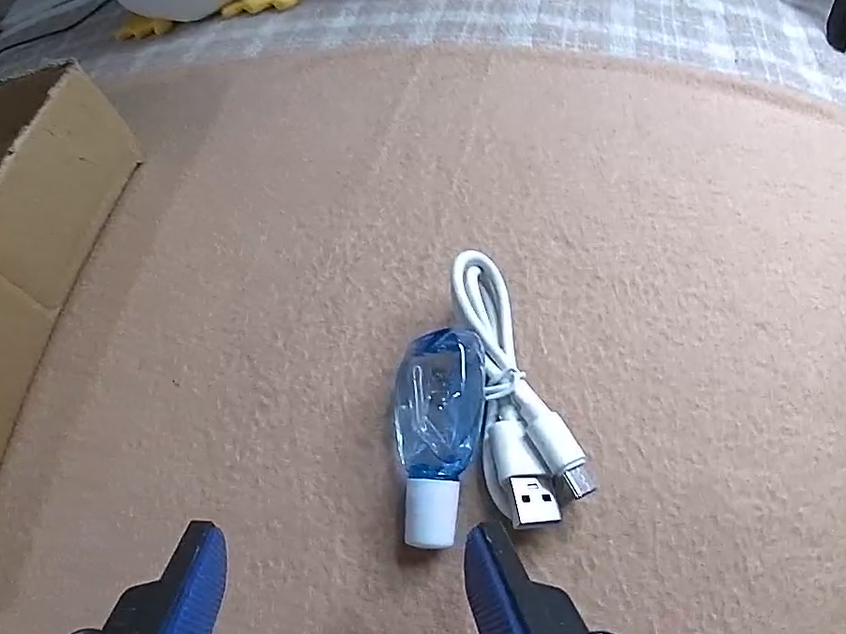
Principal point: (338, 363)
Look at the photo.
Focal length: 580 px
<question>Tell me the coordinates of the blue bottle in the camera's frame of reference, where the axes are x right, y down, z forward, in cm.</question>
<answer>(2.6, -0.3, 15.0)</answer>
